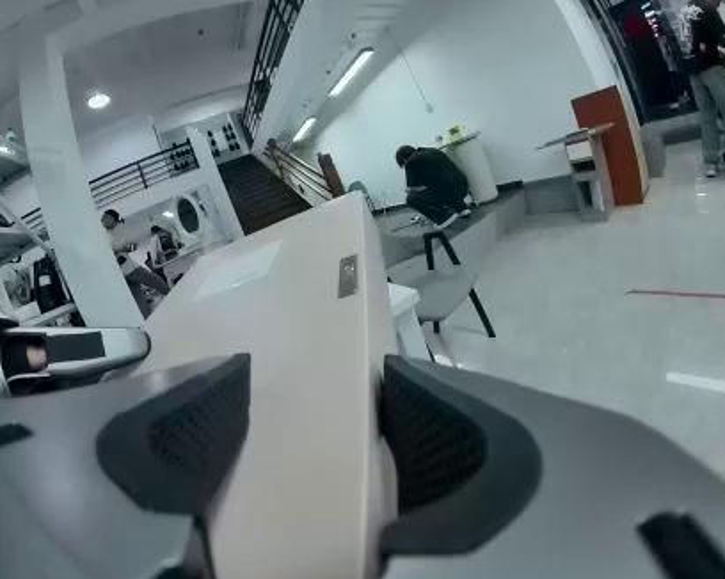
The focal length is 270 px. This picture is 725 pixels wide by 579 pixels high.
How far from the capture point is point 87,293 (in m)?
0.954

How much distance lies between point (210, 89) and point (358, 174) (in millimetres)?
4885

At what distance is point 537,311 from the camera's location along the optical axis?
1.488 meters

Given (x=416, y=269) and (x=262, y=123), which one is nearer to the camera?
(x=416, y=269)

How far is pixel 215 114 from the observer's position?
632.4cm

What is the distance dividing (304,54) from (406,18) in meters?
1.431

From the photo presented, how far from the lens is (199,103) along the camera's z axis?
551.9 centimetres

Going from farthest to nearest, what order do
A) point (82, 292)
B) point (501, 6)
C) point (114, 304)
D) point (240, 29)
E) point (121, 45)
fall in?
1. point (240, 29)
2. point (121, 45)
3. point (501, 6)
4. point (114, 304)
5. point (82, 292)

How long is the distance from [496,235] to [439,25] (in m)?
2.507

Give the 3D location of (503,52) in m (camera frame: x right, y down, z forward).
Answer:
(1.558, -2.260, 1.940)

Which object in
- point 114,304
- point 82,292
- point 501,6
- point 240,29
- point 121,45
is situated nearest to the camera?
point 82,292

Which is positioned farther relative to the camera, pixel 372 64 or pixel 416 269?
pixel 372 64

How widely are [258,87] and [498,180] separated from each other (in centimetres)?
499.7

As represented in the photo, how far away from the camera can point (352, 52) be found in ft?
9.694

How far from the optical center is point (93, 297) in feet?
3.207

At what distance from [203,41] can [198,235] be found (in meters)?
5.727

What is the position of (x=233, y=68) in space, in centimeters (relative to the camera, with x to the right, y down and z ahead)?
(-342.0, -597.8, 515.8)

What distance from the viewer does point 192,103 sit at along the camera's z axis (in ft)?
17.545

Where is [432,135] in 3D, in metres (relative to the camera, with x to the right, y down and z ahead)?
(1.026, -2.038, 3.258)

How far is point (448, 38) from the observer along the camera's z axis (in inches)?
87.13

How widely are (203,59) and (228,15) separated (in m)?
1.485

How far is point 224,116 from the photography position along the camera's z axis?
651.5 cm

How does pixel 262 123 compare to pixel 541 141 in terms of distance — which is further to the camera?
pixel 262 123
